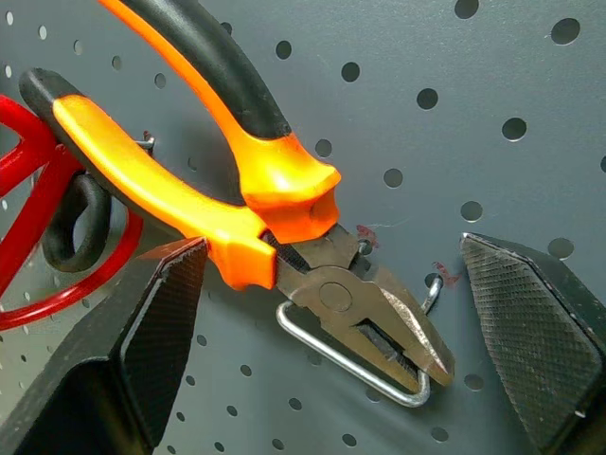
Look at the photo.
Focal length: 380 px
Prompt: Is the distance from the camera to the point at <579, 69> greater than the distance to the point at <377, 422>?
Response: No

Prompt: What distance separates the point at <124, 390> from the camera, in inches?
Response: 2.4 inches

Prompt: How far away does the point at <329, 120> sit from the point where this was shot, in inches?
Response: 4.7 inches

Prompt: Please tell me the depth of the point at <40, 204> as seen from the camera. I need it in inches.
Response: 4.8 inches

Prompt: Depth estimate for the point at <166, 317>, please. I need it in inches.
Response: 2.9 inches

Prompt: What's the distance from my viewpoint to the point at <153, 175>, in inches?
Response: 4.4 inches

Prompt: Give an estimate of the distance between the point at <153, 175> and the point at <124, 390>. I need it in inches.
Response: 2.7 inches

